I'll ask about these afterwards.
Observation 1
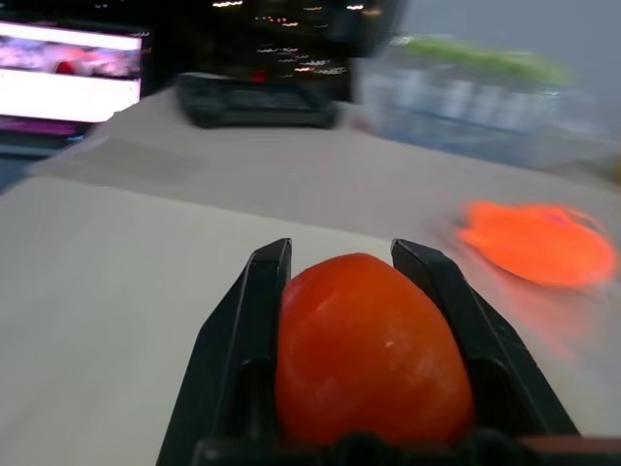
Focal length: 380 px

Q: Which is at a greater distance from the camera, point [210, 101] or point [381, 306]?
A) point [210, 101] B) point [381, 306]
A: A) point [210, 101]
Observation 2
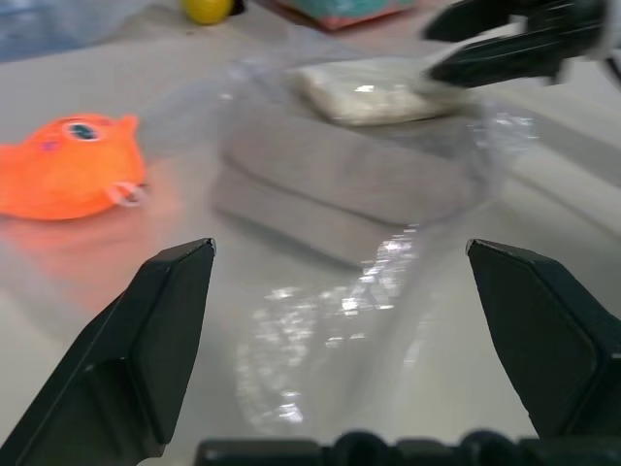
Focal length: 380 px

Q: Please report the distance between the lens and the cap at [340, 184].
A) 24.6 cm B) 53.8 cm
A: A) 24.6 cm
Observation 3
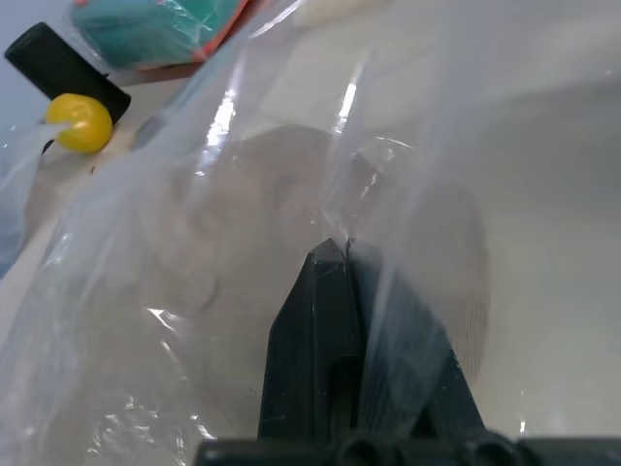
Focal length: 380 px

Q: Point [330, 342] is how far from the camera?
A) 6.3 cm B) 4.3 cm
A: A) 6.3 cm
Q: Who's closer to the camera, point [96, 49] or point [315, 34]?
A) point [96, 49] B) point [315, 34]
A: B) point [315, 34]
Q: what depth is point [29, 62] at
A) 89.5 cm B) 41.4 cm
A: B) 41.4 cm
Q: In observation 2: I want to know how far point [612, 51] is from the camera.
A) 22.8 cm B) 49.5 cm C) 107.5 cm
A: A) 22.8 cm
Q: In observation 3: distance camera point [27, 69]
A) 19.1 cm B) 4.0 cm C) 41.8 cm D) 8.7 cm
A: C) 41.8 cm
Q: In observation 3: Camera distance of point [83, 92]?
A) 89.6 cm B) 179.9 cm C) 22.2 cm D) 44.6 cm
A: D) 44.6 cm
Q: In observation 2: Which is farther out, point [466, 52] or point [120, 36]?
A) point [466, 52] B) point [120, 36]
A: B) point [120, 36]
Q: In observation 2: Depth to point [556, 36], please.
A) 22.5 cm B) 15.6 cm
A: A) 22.5 cm
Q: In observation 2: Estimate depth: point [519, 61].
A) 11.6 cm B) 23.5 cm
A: B) 23.5 cm
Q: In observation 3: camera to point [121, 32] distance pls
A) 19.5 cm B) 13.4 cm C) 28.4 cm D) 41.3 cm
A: D) 41.3 cm
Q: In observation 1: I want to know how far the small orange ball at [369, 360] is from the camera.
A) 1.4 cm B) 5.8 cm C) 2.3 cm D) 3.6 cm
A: B) 5.8 cm
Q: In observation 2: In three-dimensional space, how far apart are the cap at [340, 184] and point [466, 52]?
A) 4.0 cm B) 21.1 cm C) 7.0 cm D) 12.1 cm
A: D) 12.1 cm
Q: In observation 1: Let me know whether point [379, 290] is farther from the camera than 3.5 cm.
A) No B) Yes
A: B) Yes
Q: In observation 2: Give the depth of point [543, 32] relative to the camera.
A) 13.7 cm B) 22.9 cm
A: B) 22.9 cm
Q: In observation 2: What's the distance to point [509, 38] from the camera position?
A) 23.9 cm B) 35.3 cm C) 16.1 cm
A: A) 23.9 cm
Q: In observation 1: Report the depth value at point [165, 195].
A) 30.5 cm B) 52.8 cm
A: A) 30.5 cm
